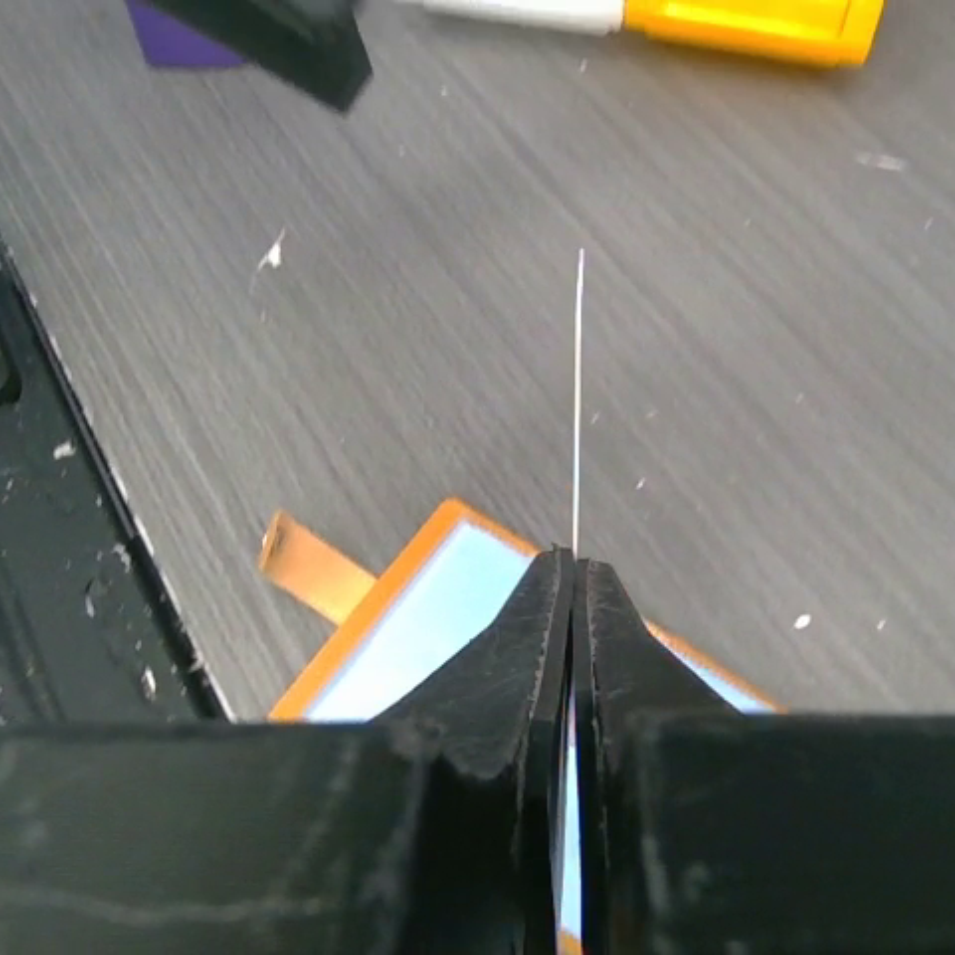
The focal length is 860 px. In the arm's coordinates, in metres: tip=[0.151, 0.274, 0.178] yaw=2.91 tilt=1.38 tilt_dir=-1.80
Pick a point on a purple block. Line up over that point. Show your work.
Purple block: pixel (174, 48)
Spot straight below the gripper: (573, 757)
Offset right in the picture ≈ -0.205 m
Offset up in the picture ≈ 0.338 m
Picture right, in the arm's axes = (cos(yaw), sin(yaw)) = (cos(2.91), sin(2.91)) = (-0.973, 0.230)
Picture up, in the arm's axes = (-sin(yaw), cos(yaw)) = (-0.230, -0.973)
Move = offset right × picture right + offset up × picture up = -0.205 × (-0.973, 0.230) + 0.338 × (-0.230, -0.973) = (0.122, -0.376) m
New position = tip + move = (0.151, 0.274) + (0.122, -0.376) = (0.273, -0.102) m
Length of the move = √(0.122² + (-0.376)²) = 0.395 m
Already lined up (within 0.02 m)? 0.395 ≥ 0.02, so no
